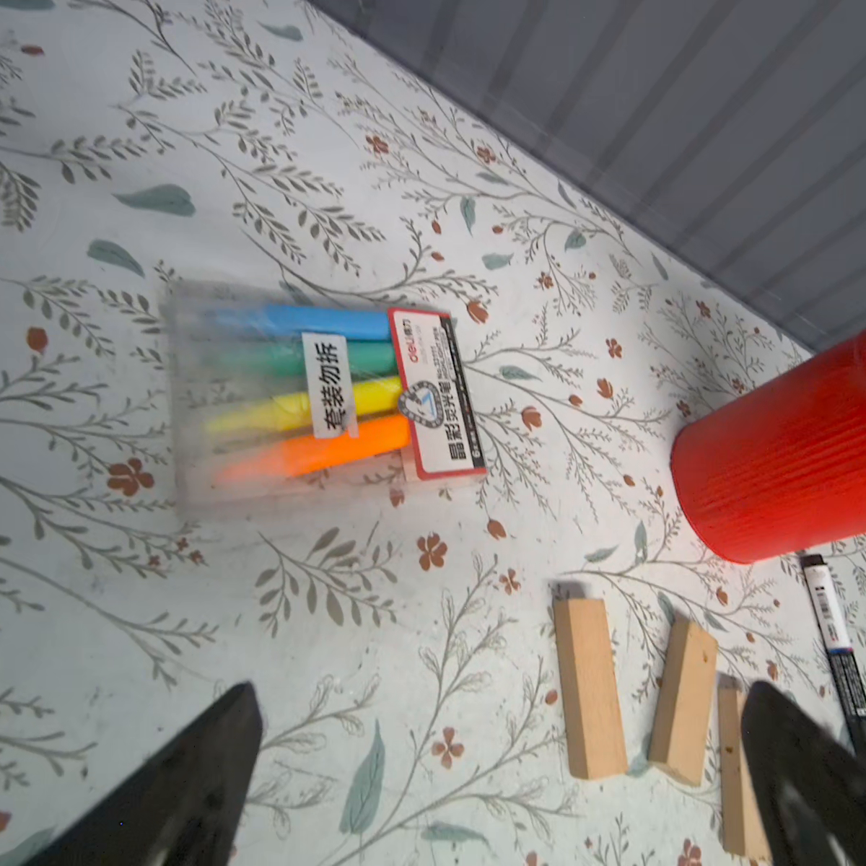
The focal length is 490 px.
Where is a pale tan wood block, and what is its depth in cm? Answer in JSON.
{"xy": [597, 759], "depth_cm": 22.9}
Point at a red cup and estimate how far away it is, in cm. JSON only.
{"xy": [833, 455], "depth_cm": 26.3}
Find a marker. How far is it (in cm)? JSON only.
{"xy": [853, 698], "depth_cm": 34.1}
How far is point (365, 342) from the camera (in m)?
0.25
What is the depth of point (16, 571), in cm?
16.6
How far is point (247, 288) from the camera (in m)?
0.23
